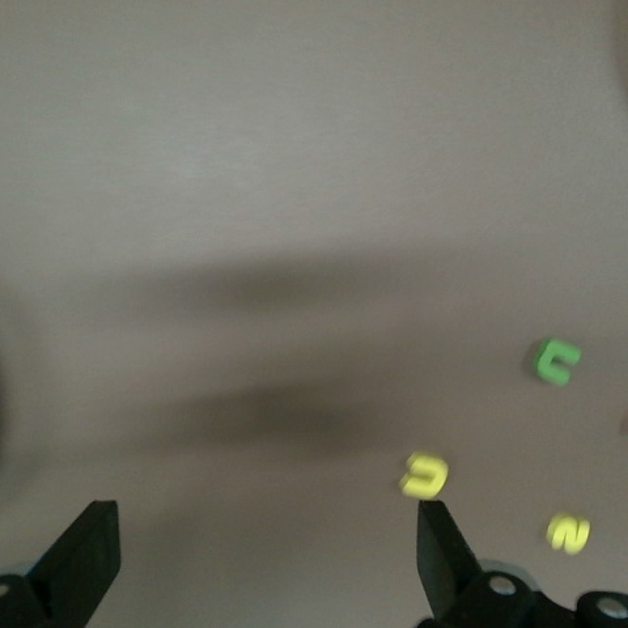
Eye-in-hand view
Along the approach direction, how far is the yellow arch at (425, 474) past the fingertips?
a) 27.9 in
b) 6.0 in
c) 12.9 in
b)
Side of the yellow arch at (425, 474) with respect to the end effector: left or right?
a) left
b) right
b)
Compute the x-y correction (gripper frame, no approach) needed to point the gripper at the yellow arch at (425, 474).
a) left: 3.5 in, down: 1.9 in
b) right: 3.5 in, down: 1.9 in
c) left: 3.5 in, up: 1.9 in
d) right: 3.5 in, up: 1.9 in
b)
